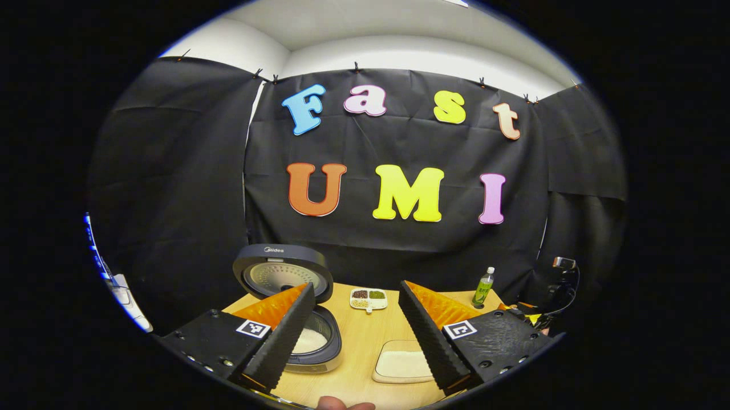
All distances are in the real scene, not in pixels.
The distance from pixel x=479, y=241 to pixel x=483, y=251 is 7 centimetres.
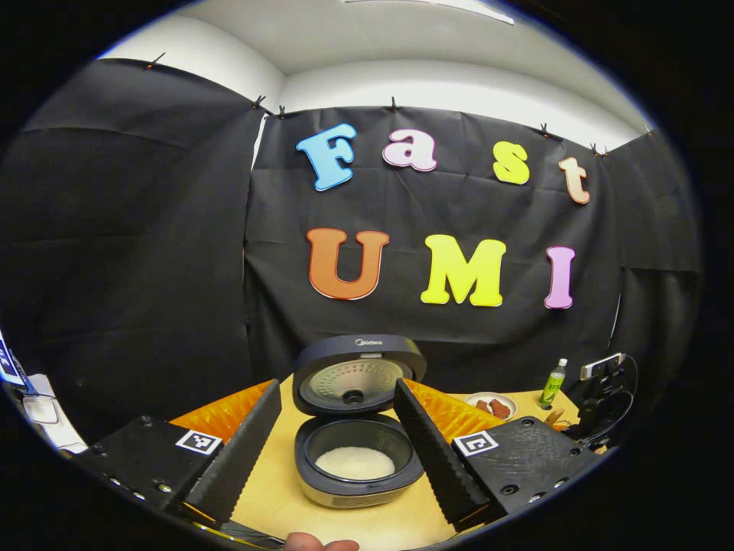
The distance from pixel x=459, y=165 to the rice cooker located at x=356, y=459 is 112 centimetres.
